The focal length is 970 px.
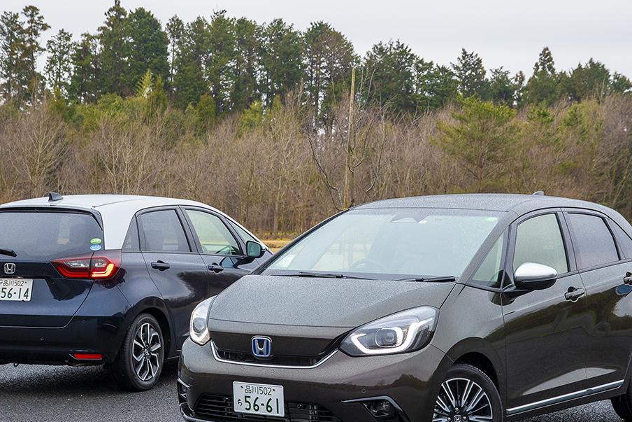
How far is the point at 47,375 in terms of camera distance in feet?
30.7

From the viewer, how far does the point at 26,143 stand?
58.9 meters

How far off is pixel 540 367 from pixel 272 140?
184 feet

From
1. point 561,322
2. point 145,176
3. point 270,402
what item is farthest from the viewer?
point 145,176

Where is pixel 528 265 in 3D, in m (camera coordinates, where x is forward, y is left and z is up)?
(5.86, -1.29, -0.33)

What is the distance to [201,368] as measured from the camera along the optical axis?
544 centimetres

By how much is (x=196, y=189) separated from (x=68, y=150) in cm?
1181

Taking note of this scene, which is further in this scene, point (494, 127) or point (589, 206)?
point (494, 127)

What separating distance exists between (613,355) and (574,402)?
602mm

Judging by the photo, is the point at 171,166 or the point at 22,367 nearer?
the point at 22,367

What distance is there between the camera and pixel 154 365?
335 inches

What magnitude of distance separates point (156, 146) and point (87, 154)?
4991 millimetres

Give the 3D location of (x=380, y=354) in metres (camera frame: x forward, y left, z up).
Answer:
(5.12, -0.34, -0.76)

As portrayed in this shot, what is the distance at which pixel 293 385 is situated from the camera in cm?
511

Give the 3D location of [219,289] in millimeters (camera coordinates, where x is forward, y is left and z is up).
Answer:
(9347, 930, -757)

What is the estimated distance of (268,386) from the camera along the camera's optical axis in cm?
518

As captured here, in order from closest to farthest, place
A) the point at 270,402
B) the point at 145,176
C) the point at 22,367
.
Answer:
the point at 270,402, the point at 22,367, the point at 145,176

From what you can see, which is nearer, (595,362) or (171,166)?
(595,362)

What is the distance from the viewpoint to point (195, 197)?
6222cm

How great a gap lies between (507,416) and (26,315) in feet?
13.4

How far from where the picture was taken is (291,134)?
199 feet

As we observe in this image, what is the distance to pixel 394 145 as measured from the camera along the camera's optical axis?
5292 centimetres

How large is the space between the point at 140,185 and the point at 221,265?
49272mm
